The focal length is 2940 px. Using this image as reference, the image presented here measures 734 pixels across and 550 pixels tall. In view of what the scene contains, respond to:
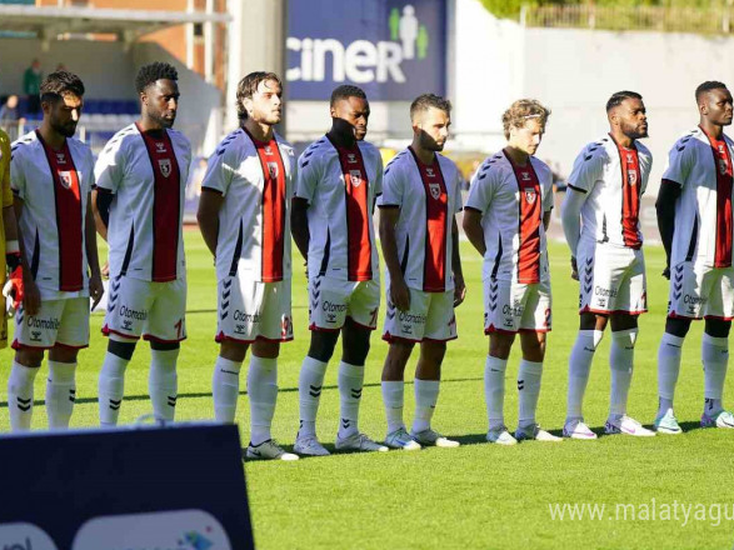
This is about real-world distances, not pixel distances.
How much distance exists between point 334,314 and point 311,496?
274cm

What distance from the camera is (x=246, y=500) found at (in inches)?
318

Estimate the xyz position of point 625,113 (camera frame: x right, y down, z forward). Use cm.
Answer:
(164, -102, 1858)

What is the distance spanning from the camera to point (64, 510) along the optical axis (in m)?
7.70

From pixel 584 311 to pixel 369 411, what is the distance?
7.62ft

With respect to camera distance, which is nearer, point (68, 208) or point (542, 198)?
point (68, 208)

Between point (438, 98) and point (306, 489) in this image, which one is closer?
point (306, 489)

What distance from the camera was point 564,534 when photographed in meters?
12.9

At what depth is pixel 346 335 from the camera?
56.2 feet

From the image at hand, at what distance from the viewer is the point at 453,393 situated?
22.7m

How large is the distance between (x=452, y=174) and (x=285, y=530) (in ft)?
17.8

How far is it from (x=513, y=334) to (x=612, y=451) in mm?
1221

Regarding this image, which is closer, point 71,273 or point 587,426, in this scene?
point 71,273

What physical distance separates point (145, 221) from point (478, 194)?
118 inches

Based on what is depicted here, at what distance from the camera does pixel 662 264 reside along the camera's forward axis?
172 feet

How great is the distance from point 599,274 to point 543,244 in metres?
0.55

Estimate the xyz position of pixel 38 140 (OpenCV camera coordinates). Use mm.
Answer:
(-1699, -694, 15145)

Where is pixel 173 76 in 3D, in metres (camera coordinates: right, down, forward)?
(-1.04, -1.07, 15.82)

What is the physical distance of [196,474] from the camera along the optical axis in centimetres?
796

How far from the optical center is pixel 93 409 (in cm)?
2021

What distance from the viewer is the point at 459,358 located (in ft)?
90.5
